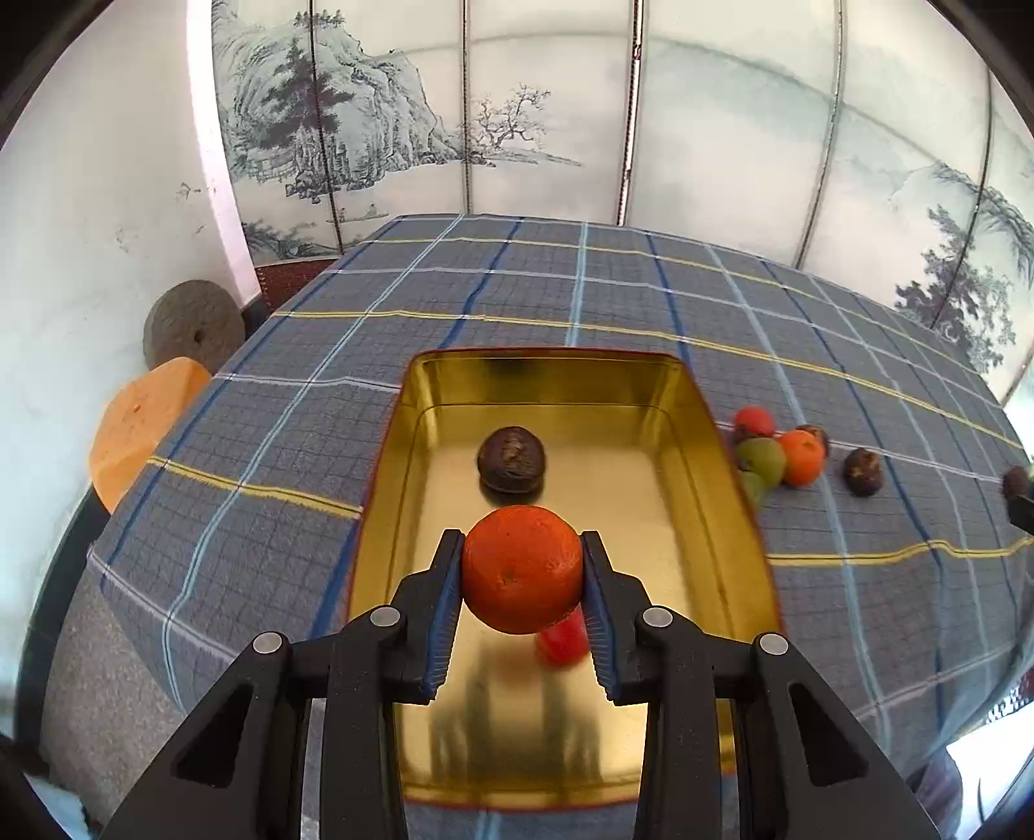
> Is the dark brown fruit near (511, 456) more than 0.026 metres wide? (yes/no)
Yes
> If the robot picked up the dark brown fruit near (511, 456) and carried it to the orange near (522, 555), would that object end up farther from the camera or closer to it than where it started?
Closer
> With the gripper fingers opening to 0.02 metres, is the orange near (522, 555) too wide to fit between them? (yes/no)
Yes
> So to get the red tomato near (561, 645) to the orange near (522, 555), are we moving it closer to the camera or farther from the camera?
Closer
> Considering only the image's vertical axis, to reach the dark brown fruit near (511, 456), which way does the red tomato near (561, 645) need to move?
Up
